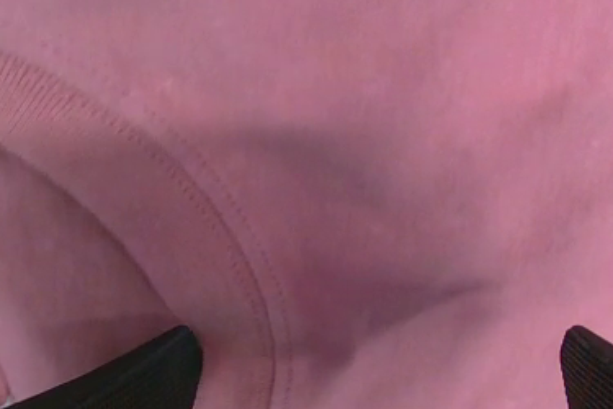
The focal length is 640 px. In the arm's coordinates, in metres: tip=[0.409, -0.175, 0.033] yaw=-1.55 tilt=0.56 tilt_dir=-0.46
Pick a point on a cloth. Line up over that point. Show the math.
Cloth: at (371, 121)
Where the gripper would land: (362, 314)
Error right in the picture ≈ 0.003 m
Error up in the picture ≈ 0.048 m
Picture right, in the arm's axes = (cos(yaw), sin(yaw)) = (cos(-1.55), sin(-1.55)) = (0.021, -1.000)
Picture up, in the arm's axes = (-sin(yaw), cos(yaw)) = (1.000, 0.021)
Move = error right * picture right + error up * picture up = 0.003 * (0.021, -1.000) + 0.048 * (1.000, 0.021) = (0.048, -0.002) m
Goal = tip + move = (0.409, -0.175) + (0.048, -0.002) = (0.457, -0.177) m
Distance to move = sqrt(0.048^2 + (-0.002)^2) = 0.048 m
Lined up before moving (within 0.02 m)? 0.048 >= 0.02, so no
